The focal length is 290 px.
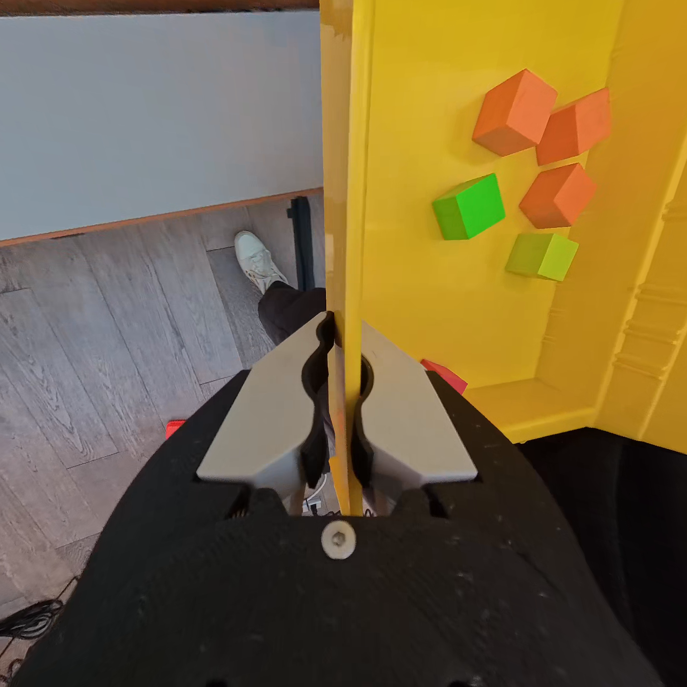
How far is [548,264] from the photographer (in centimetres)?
18.5

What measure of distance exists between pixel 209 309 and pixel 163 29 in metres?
0.83

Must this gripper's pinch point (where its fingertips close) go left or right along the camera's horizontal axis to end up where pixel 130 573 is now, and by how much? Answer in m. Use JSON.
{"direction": "left", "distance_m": 0.036}

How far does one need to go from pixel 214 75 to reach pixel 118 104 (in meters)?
0.09

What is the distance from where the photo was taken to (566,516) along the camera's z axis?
0.657ft

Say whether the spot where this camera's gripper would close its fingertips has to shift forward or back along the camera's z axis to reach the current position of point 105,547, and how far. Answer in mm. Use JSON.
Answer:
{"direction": "back", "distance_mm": 100}

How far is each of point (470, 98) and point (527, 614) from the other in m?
0.22

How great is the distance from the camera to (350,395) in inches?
3.99

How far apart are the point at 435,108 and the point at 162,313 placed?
1049 mm

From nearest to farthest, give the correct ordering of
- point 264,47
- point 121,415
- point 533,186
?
point 533,186, point 264,47, point 121,415

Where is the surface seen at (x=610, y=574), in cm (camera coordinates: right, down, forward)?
(16.2, 13.9, 17.4)

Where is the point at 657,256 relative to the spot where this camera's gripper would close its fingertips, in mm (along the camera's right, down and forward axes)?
(187, -37, 19)

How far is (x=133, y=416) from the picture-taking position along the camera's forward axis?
3.385 ft

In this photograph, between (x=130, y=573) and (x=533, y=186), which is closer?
(x=130, y=573)

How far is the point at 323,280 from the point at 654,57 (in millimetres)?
981

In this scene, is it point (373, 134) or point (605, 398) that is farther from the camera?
point (605, 398)

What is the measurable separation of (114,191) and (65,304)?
87.0 centimetres

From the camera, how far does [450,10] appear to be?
0.15 metres

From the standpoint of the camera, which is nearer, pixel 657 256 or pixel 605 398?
pixel 657 256

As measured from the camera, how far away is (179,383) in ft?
3.45

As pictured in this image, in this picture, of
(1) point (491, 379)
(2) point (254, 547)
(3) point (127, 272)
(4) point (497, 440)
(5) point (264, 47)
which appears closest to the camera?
(2) point (254, 547)

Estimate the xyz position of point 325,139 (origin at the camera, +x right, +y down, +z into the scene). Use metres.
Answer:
(-0.007, -0.085, 0.121)

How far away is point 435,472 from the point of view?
0.07 meters

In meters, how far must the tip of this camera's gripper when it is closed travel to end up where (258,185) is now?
0.25

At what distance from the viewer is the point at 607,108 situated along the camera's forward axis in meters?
0.16

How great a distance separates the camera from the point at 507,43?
0.16m

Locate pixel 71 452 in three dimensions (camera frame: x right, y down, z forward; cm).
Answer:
(-94.7, 38.0, 100.3)
